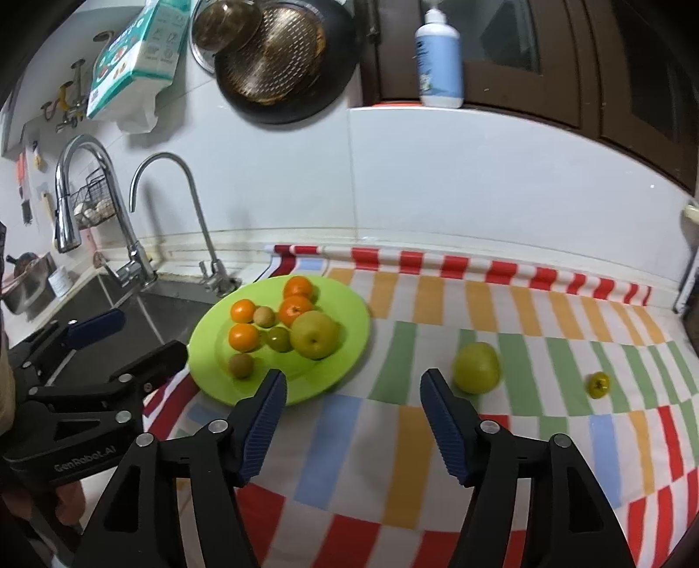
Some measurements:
Question: Would shoving the green fruit near (476, 363) leftward bring it closer to the middle of the picture?
Answer: yes

Question: Going by the picture, should the green fruit near (476, 363) be shifted right or left to make it less off-centre?
Answer: left

